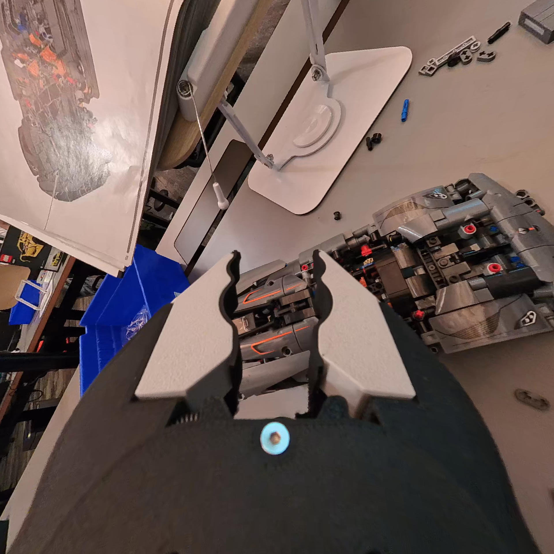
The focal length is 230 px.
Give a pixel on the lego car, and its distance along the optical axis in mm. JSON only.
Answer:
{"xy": [419, 275], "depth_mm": 174}

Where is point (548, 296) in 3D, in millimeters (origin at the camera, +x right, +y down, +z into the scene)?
(163, 12, 140)

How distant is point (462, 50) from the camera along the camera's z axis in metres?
0.231

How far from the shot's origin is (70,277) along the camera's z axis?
1.623 m

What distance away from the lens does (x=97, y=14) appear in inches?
6.33

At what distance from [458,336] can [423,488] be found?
0.137 m

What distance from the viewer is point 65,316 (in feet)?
5.591

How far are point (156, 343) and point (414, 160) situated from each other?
281 mm

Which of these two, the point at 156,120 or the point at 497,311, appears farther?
the point at 156,120

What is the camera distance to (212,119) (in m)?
1.164

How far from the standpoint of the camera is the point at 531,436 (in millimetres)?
151

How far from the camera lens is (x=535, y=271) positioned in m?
0.139

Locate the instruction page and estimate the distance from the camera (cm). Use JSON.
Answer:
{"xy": [78, 120], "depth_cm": 18.8}

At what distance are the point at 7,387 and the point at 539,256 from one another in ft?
8.891

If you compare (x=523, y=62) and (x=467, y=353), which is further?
(x=523, y=62)

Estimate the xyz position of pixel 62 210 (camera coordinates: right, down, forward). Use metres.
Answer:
(-0.196, -0.060, 0.212)

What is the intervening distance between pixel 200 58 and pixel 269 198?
19.0 cm

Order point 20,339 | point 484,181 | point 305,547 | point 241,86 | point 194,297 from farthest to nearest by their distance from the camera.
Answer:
1. point 20,339
2. point 241,86
3. point 484,181
4. point 194,297
5. point 305,547

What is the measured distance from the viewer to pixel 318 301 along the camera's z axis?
0.353 feet
